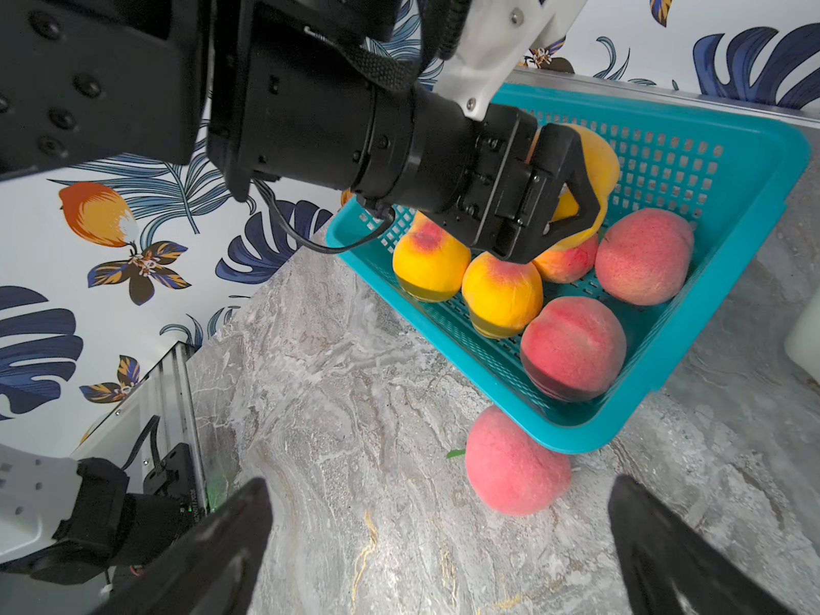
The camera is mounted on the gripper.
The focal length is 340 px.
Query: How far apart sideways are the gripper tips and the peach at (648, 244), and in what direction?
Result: Right: 15.6 cm
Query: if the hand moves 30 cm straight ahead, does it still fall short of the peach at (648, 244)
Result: No
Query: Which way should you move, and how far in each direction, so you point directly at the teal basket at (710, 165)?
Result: Right: 21.0 cm, then up: 5.6 cm
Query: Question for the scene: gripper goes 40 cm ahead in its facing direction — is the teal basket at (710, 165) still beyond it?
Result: No
